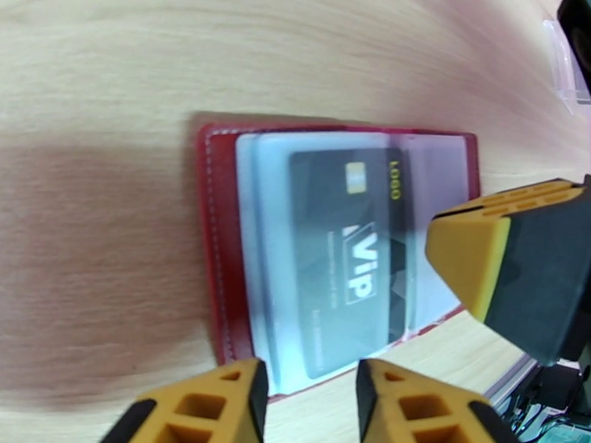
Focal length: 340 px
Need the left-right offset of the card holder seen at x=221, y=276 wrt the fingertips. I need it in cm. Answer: left 3.0 centimetres
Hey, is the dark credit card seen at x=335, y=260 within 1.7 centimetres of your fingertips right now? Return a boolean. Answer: false
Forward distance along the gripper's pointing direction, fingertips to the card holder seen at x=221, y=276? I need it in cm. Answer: about 2.5 centimetres
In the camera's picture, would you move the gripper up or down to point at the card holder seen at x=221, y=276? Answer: up
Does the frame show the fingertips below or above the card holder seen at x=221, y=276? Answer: below
